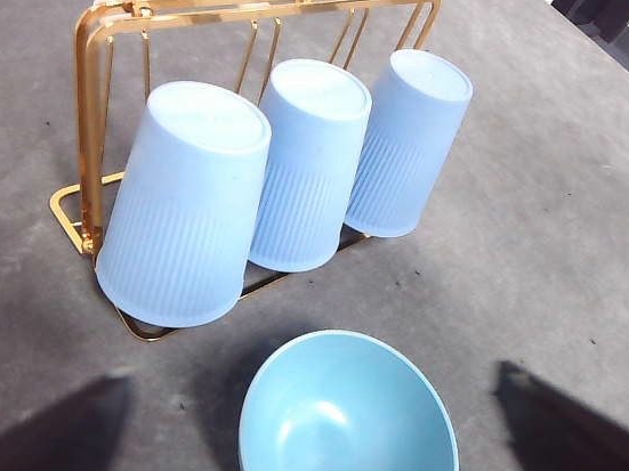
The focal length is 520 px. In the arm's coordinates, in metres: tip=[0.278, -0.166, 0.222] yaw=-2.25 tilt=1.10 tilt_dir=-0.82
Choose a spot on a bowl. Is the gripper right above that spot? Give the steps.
Bowl: pixel (347, 439)
Spot straight below the gripper: below the image
Error right in the image ≈ 0.071 m
Error up in the image ≈ 0.062 m
Image right, in the arm's axes = (cos(yaw), sin(yaw)) = (cos(-2.25), sin(-2.25)) = (-0.628, -0.778)
Image up, in the arm's axes = (-sin(yaw), cos(yaw)) = (0.778, -0.628)
Move = error right × image right + error up × image up = 0.071 × (-0.628, -0.778) + 0.062 × (0.778, -0.628) = (0.004, -0.094) m
New position = tip + move = (0.278, -0.166) + (0.004, -0.094) = (0.282, -0.260) m
Length of the move = √(0.004² + (-0.094)²) = 0.094 m
Lined up (within 0.02 m)? 0.094 ≥ 0.02, so no
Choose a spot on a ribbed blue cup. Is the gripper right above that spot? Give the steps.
Ribbed blue cup: pixel (172, 259)
Spot straight below the gripper: below the image
Error right in the image ≈ -0.046 m
Error up in the image ≈ 0.107 m
Image right, in the arm's axes = (cos(yaw), sin(yaw)) = (cos(-2.25), sin(-2.25)) = (-0.628, -0.778)
Image up, in the arm's axes = (-sin(yaw), cos(yaw)) = (0.778, -0.628)
Move = error right × image right + error up × image up = -0.046 × (-0.628, -0.778) + 0.107 × (0.778, -0.628) = (0.112, -0.031) m
New position = tip + move = (0.278, -0.166) + (0.112, -0.031) = (0.390, -0.197) m
Length of the move = √(0.112² + (-0.031)²) = 0.116 m
Lined up (within 0.02 m)? 0.116 ≥ 0.02, so no
